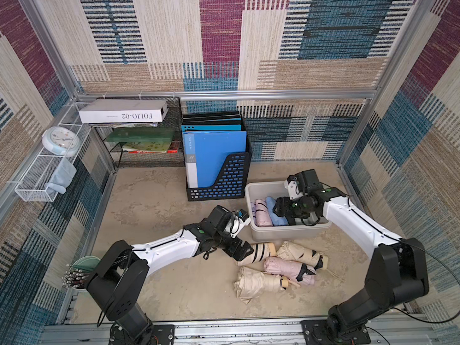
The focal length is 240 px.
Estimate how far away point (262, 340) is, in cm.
74.8
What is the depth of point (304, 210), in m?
0.739
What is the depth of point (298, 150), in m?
1.229
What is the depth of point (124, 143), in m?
1.030
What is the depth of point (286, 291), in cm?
83.2
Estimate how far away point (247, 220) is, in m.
0.796
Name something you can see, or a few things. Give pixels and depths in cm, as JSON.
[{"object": "beige umbrella front", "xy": [249, 283], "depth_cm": 79.6}, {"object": "white folio box", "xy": [158, 108], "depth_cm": 80.9}, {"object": "pink umbrella black strap", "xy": [303, 274], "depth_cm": 82.3}, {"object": "blue clip file folder", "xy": [206, 153], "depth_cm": 94.2}, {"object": "beige umbrella", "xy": [287, 249], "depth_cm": 87.5}, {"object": "black wire shelf", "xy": [131, 145], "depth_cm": 102.6}]
